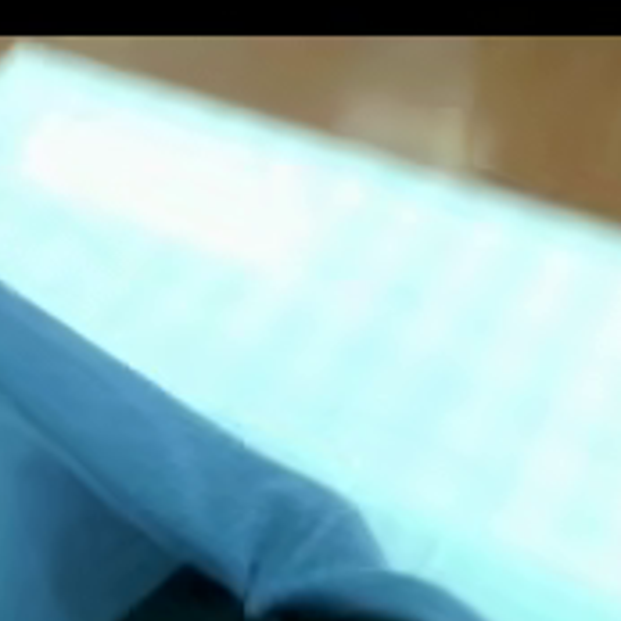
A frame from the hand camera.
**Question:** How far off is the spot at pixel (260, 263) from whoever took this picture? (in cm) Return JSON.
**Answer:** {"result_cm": 82.4}

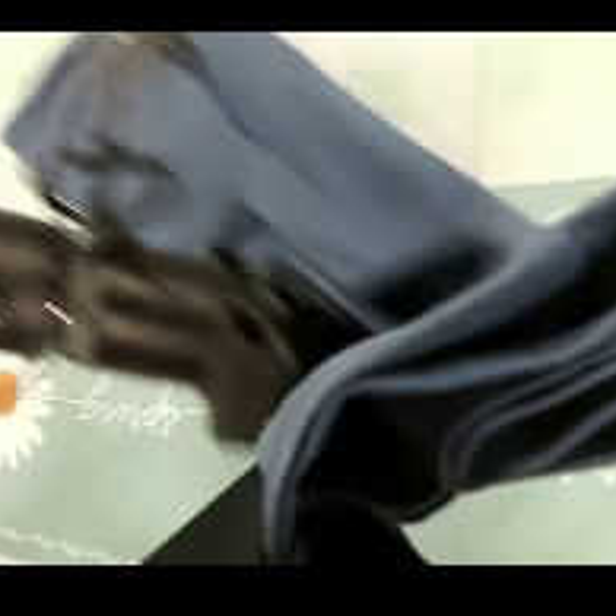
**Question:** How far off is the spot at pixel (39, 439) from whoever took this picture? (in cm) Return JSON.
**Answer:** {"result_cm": 57.7}

